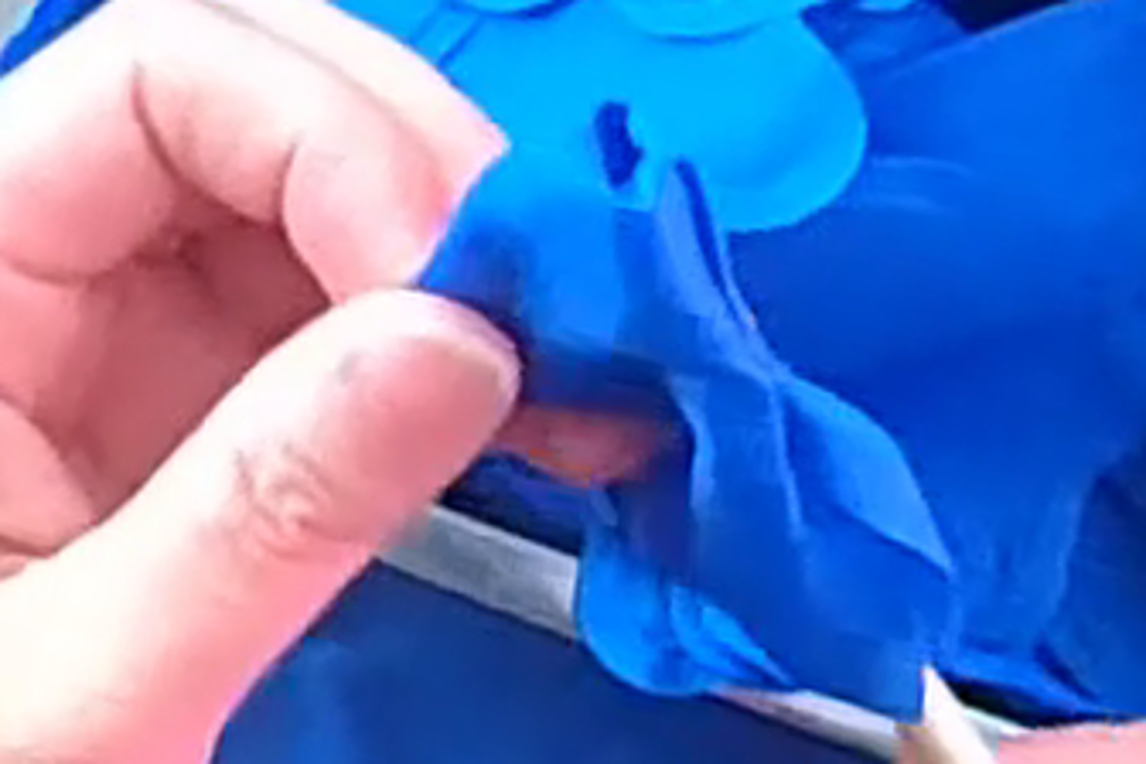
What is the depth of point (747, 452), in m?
0.205
